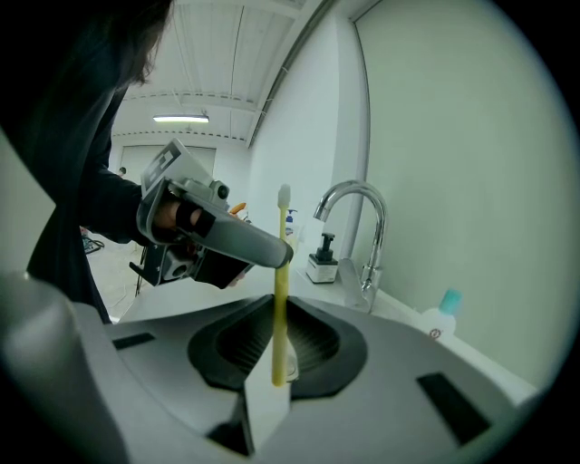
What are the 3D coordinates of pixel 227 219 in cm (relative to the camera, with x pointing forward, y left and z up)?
(9.8, 4.4, 0.8)

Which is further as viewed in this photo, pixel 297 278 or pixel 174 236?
pixel 297 278

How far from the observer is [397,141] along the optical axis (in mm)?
358

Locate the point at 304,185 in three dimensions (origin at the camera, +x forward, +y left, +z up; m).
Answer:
(0.661, -0.093, 0.225)

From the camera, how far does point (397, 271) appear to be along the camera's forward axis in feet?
1.227

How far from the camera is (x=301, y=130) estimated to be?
710 millimetres

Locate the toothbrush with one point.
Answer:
(279, 271)

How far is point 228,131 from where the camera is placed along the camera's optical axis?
262.4 cm

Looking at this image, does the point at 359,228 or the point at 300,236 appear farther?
the point at 300,236

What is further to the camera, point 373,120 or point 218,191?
point 373,120

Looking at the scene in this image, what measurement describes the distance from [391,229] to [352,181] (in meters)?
0.334

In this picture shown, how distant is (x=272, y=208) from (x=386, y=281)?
37.51 inches

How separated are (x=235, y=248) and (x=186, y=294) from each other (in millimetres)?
354

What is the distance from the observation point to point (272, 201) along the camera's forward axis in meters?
1.153

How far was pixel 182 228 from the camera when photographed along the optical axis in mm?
104

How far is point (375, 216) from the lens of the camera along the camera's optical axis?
0.460 meters

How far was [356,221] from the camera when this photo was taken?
0.537m

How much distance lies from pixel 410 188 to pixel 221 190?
20.45 inches
